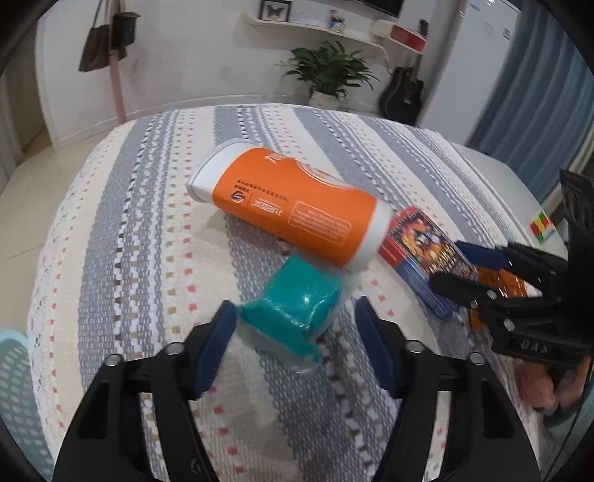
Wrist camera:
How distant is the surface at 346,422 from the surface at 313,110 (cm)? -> about 39.8 cm
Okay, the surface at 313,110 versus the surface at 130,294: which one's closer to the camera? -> the surface at 130,294
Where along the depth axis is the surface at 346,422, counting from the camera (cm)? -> about 9.9 cm
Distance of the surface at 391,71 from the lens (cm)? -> about 130.9 cm
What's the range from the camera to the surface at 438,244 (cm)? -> about 16.6 cm
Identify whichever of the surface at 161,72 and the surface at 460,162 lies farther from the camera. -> the surface at 161,72
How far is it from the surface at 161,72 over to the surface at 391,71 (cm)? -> about 165.3 cm
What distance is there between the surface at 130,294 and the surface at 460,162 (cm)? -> about 56.2 cm
